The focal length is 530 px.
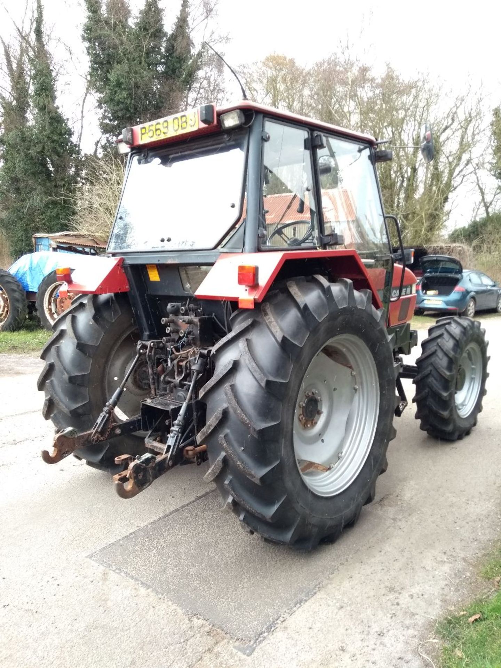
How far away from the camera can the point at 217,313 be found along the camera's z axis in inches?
124

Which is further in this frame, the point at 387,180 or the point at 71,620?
the point at 387,180

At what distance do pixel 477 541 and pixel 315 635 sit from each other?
3.96 ft

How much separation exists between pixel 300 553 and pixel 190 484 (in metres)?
1.06

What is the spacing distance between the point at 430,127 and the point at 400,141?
14967 mm

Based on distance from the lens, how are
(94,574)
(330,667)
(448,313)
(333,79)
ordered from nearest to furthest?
(330,667), (94,574), (448,313), (333,79)

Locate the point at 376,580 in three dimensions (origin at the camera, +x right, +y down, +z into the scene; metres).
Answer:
(0.61, 1.21, 2.58)

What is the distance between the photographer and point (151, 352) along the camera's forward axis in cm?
325

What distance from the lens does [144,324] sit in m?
3.41

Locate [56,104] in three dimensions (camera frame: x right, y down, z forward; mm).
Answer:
(-6457, -7613, 17547)

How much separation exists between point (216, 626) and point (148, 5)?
1989 centimetres

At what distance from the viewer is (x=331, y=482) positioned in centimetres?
295

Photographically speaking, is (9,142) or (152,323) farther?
(9,142)

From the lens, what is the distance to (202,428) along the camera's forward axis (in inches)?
105

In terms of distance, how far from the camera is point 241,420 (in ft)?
7.75

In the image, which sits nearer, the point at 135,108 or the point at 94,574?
the point at 94,574

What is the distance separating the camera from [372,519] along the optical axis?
3160 millimetres

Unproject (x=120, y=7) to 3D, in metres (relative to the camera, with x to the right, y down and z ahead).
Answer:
(-4.28, -10.74, 17.39)

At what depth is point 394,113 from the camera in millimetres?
16312

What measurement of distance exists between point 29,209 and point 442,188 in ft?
44.9

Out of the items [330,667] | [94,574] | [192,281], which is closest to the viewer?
[330,667]

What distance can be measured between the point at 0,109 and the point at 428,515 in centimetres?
1983

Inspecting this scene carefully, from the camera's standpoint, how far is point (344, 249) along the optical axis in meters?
3.29
